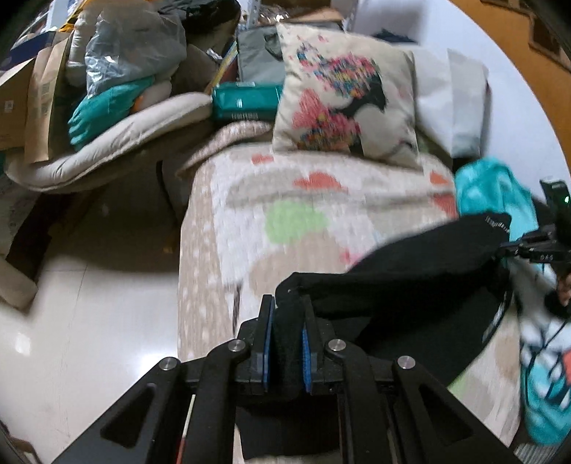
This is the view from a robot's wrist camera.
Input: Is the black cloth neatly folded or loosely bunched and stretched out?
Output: It is loosely bunched and stretched out.
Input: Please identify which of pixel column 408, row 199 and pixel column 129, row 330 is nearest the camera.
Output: pixel column 408, row 199
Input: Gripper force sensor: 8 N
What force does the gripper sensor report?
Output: 8 N
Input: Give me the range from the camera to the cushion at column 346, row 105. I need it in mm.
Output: 402
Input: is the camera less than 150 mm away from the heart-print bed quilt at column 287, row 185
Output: nope
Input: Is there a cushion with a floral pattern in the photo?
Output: Yes, there is.
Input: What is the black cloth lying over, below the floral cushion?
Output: The black cloth is over a pale bed cover with a pattern of colored shapes.
